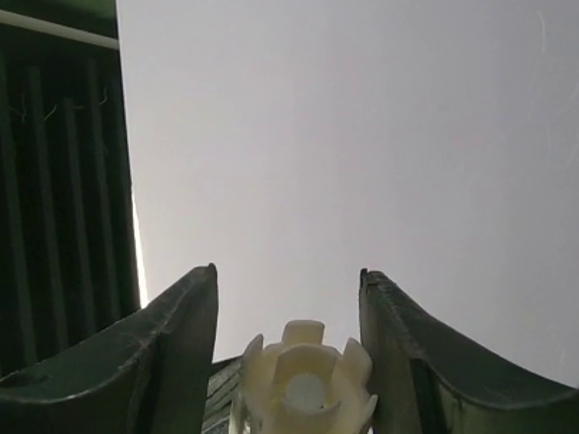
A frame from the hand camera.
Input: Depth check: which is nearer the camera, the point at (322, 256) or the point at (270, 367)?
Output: The point at (270, 367), by the look of it.
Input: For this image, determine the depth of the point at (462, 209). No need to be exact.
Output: Around 72 cm.
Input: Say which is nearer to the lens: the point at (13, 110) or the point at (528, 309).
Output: Looks like the point at (528, 309).
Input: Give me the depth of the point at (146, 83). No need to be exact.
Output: Maybe 90 cm.
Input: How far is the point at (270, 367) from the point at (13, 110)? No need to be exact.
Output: Somewhere around 208 cm.
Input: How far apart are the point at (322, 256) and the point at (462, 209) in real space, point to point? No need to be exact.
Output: They're about 21 cm apart.
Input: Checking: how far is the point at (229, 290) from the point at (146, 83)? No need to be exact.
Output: Best guess: 36 cm.
